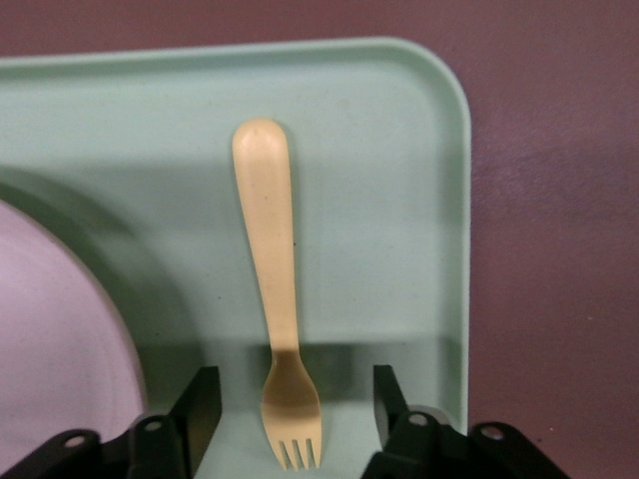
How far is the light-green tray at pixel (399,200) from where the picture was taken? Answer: 16.0 cm
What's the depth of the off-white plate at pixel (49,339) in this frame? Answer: 16.8 cm
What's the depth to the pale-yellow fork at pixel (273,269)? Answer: 15.7 cm
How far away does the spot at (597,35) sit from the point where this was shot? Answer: 15.3 cm
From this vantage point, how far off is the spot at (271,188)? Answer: 14.9 cm
